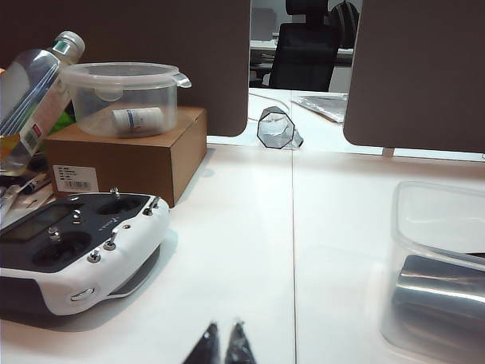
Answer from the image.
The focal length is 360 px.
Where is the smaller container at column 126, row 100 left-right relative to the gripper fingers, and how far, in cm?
17.0 centimeters left

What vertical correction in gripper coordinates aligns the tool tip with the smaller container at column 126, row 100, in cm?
4.4 centimeters down

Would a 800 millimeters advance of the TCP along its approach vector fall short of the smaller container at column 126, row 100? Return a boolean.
False

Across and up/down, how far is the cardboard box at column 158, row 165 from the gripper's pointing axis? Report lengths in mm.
131 millimeters left and 121 millimeters down

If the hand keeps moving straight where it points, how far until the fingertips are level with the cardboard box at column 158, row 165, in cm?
36.9 centimeters

